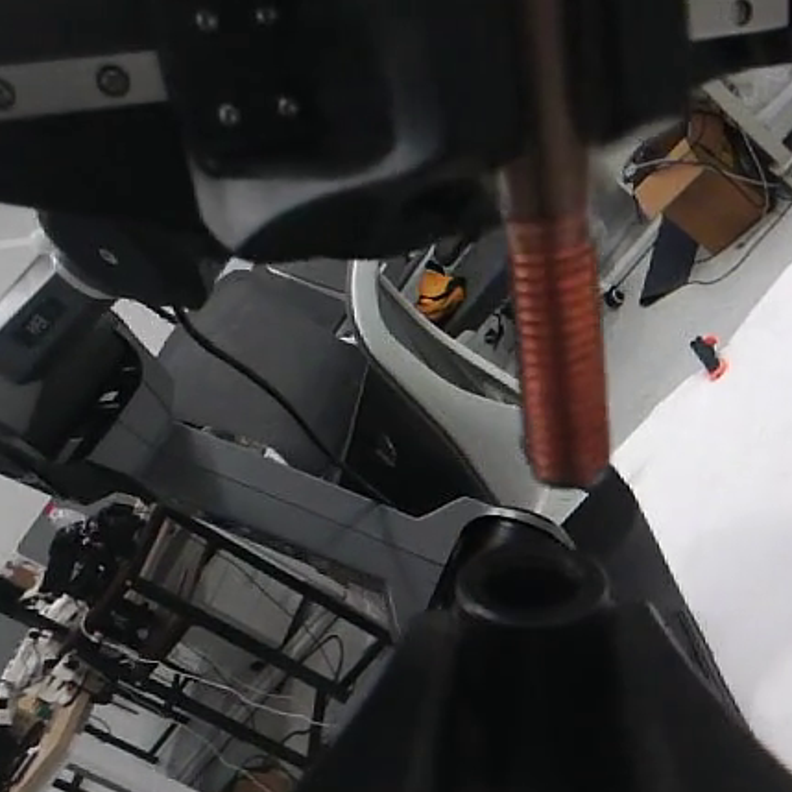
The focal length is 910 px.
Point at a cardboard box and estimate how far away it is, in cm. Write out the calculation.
Location: (709, 205)
Edges: (669, 154), (751, 225)
Size in pixels = √((751 − 669)² + (225 − 154)²) = 108 px
Actual size ≈ 29.8 cm
Depth = focal length × actual size / size in pixels = 910 × 29.8 / 108 = 251.1 cm
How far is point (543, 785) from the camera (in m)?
0.10
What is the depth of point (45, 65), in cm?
14.4
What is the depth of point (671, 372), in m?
2.43
